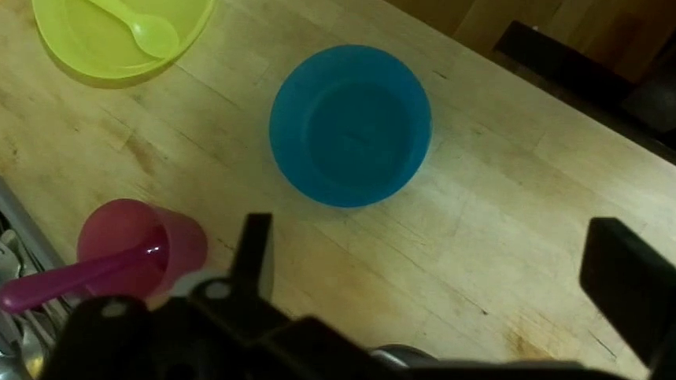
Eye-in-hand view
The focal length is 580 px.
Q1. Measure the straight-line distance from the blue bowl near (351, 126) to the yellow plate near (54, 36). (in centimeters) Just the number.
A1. 29.1

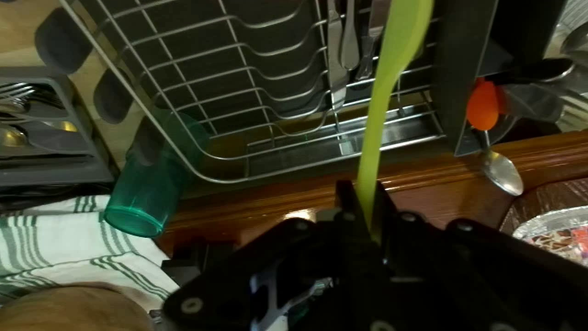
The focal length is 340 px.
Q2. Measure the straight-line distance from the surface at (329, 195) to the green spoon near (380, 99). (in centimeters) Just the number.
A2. 28.9

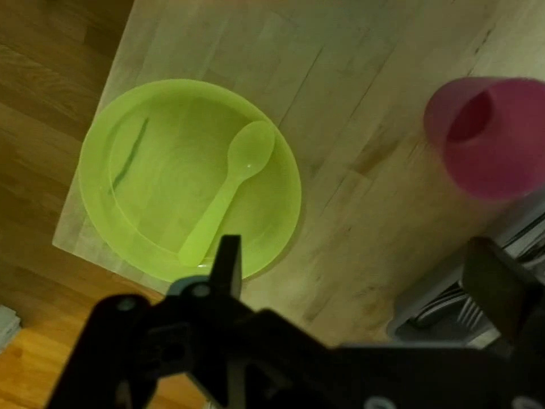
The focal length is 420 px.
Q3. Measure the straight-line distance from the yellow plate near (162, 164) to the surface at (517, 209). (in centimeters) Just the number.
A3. 30.1

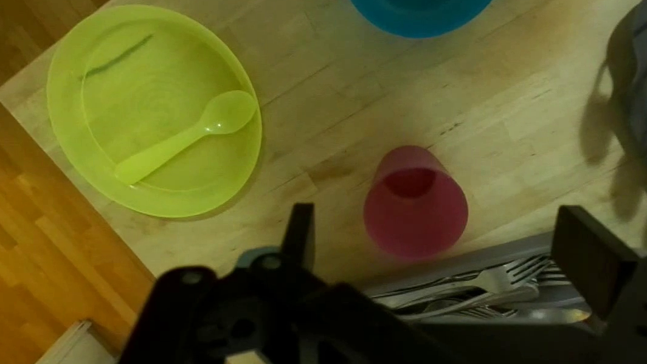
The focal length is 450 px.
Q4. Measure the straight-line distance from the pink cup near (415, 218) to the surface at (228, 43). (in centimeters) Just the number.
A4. 21.5

